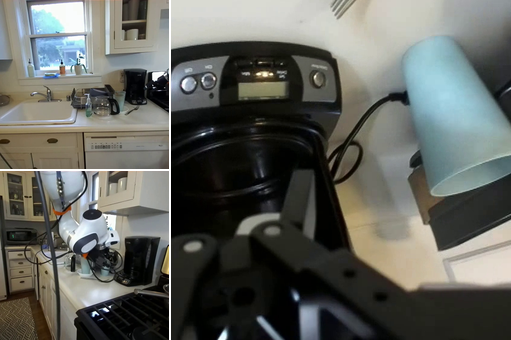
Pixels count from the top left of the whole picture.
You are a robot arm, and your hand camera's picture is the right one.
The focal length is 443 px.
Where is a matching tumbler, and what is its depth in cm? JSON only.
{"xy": [462, 116], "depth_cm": 36.1}
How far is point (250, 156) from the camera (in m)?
0.377
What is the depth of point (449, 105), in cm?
37.0
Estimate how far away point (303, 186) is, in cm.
14.2
